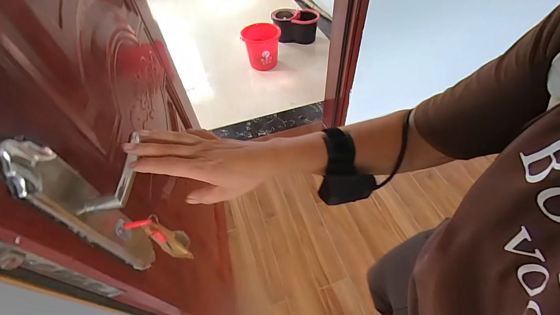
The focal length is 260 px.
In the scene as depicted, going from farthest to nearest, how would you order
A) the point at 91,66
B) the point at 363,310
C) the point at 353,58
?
1. the point at 353,58
2. the point at 363,310
3. the point at 91,66

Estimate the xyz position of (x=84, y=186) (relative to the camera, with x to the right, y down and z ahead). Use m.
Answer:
(-0.233, 0.035, 0.312)

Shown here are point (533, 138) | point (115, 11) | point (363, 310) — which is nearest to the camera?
point (533, 138)

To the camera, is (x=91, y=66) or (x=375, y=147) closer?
(x=375, y=147)

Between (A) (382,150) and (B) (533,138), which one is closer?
(B) (533,138)

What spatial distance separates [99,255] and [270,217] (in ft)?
3.634

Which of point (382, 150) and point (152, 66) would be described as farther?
point (152, 66)

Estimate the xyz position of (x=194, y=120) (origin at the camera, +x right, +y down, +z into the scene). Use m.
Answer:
(-0.350, -0.151, 1.069)

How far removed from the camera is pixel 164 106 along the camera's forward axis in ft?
2.447

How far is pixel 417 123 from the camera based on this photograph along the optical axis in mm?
316

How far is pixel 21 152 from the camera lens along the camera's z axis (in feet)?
0.809

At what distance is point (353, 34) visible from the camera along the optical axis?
1405 millimetres

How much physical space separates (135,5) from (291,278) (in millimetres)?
1204

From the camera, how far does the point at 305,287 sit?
1213mm

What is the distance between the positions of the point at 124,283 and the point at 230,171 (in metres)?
0.258

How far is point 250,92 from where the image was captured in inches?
75.46

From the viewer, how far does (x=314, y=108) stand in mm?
2007

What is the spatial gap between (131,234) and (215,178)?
7.55 inches

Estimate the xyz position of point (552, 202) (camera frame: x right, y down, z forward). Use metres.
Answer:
(0.187, 0.031, 0.180)

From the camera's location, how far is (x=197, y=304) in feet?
2.658

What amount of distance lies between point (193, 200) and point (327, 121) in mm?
1698

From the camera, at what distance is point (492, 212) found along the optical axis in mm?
219

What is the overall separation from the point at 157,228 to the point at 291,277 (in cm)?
99.8
